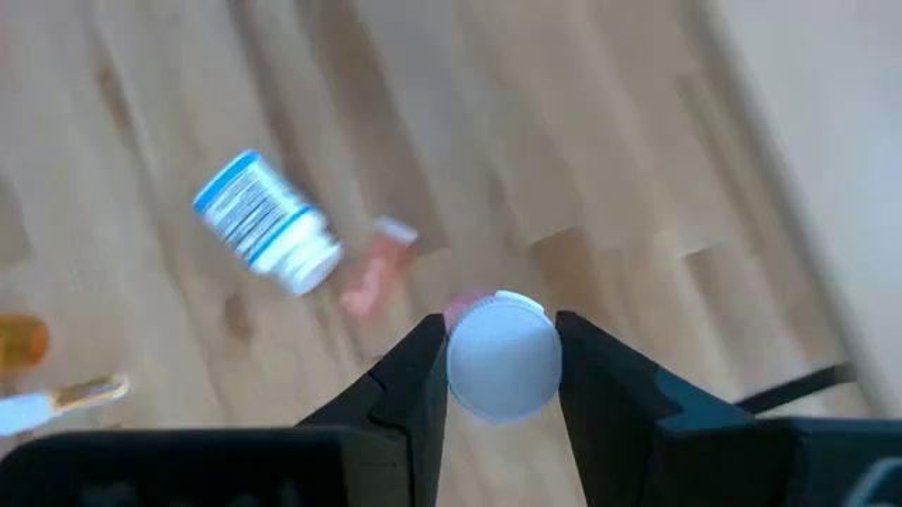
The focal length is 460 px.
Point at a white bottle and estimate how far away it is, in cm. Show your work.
Pixel: (258, 213)
Opposite edges: (219, 174), (324, 278)
Size in the image = sqrt((324 - 219)**2 + (278 - 174)**2) = 148 px
True size ~ 8.6 cm
Depth = focal length * true size / size in the image = 460 * 8.6 / 148 = 26.7 cm
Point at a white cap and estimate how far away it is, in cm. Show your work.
Pixel: (505, 340)
Opposite edges: (504, 292), (504, 421)
Size in the image = 421 - 292 = 129 px
True size ~ 2.7 cm
Depth = focal length * true size / size in the image = 460 * 2.7 / 129 = 9.6 cm
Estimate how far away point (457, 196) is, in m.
0.30
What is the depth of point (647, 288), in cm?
29.6
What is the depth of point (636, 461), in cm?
6.7
